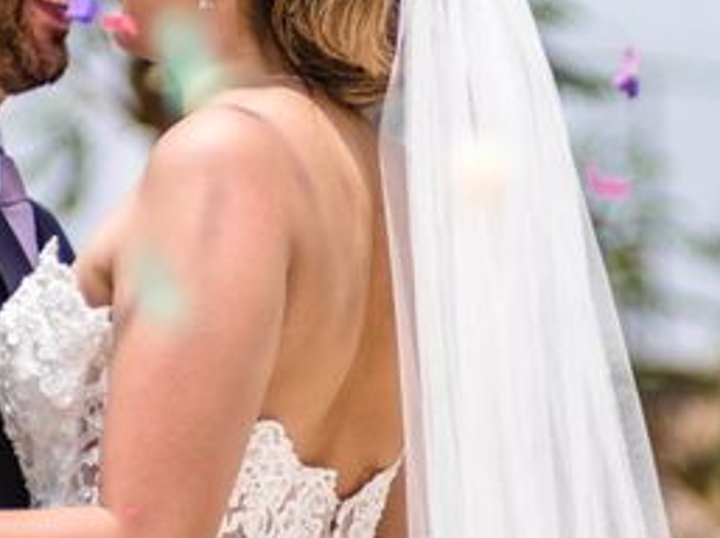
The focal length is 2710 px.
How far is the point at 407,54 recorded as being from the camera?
3.11 m

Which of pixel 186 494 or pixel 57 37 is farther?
pixel 57 37

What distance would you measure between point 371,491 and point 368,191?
0.34 meters

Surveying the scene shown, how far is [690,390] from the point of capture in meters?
12.2

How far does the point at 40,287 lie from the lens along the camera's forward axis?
3.03 meters

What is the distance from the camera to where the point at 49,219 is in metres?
3.58

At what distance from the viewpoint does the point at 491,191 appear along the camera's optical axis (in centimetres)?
320

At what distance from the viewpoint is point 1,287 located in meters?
3.13

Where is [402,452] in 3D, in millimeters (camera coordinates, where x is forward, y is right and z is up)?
(3173, 49, -214)

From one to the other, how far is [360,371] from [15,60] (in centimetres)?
63

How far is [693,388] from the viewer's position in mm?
12149

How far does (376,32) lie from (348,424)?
45cm

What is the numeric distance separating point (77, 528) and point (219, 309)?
0.27 meters

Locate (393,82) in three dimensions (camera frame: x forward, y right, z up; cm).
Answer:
(311, 4, 21)

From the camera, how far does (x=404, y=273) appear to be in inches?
121

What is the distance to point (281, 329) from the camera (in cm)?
288

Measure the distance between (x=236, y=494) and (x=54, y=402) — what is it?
0.23 metres

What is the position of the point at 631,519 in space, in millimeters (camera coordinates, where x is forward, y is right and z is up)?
(3260, 323, -299)

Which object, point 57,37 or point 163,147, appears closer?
point 163,147

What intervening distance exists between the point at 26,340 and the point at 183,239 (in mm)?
283
